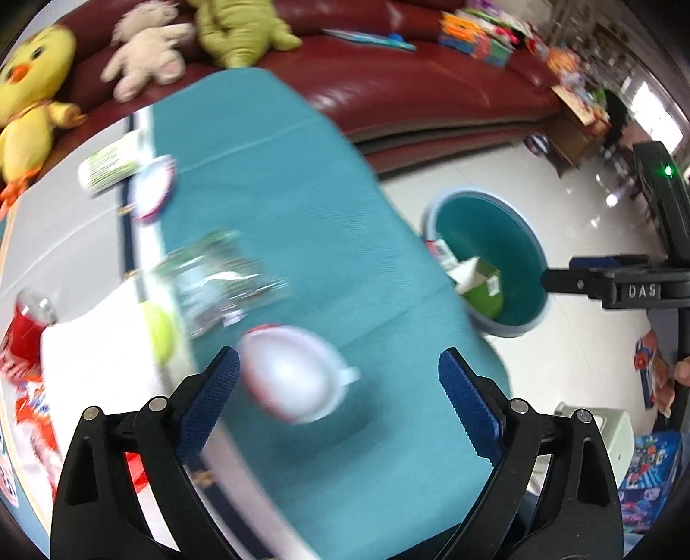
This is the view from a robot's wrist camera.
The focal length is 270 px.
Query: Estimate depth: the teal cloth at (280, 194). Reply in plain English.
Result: From the viewpoint of this photo, the teal cloth at (280, 194) is 0.237 m away.
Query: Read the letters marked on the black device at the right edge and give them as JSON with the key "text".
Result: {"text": "DAS"}
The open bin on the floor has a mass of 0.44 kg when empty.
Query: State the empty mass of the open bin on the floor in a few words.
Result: 0.44 kg
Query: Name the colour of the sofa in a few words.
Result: Dark red
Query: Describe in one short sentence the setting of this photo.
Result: It is an indoor room with a cluttered, cloth-covered table beside a sofa.
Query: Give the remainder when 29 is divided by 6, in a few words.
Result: The remainder is 5
